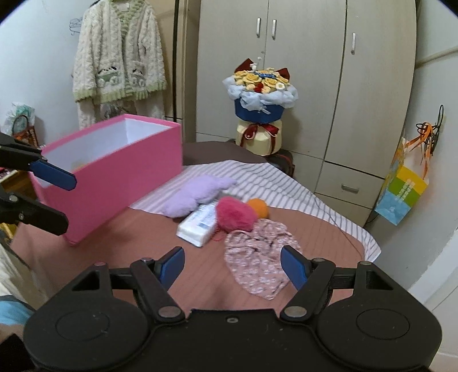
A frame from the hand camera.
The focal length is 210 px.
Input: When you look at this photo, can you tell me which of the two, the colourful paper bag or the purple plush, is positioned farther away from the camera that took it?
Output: My answer is the colourful paper bag.
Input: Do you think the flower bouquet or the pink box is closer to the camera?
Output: The pink box is nearer.
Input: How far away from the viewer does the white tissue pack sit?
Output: About 289 mm.
